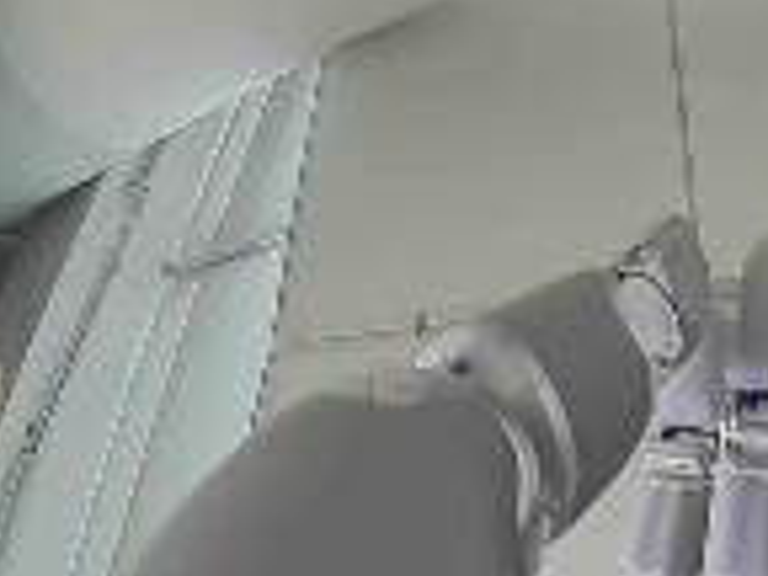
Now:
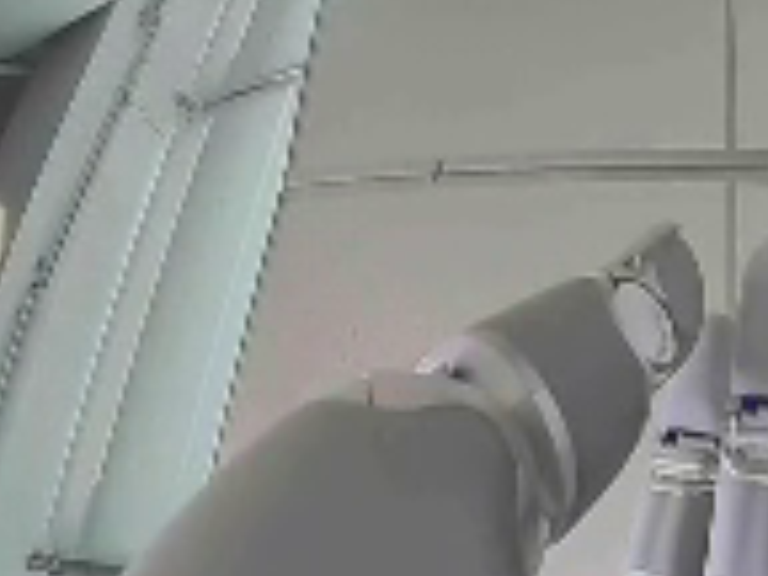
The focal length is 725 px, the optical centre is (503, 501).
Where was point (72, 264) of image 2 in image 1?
[65, 422]
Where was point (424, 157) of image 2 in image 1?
[404, 314]
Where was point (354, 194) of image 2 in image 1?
[339, 353]
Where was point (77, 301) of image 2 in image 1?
[68, 464]
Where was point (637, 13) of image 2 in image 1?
[601, 163]
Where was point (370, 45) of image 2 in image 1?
[349, 209]
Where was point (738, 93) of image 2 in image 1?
[701, 230]
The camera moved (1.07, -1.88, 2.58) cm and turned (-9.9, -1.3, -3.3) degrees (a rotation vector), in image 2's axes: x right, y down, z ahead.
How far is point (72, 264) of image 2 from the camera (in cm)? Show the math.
Match in image 1: (65, 422)
Lens distortion: too large to triangulate
Estimated depth: about 146.4 cm
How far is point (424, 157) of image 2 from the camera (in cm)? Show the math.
Match in image 1: (404, 314)
Lens distortion: too large to triangulate
Estimated depth: about 120.6 cm
